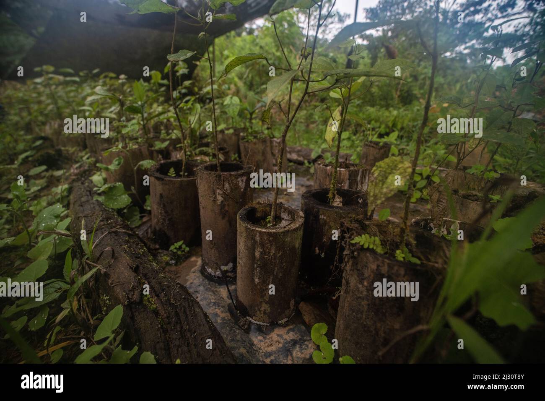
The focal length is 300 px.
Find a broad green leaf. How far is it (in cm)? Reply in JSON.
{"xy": [386, 179], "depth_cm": 47.4}
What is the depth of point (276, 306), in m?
0.59
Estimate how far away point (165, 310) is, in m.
0.51
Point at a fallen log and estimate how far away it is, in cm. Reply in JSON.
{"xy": [127, 282], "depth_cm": 55.3}
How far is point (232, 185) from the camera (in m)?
0.70
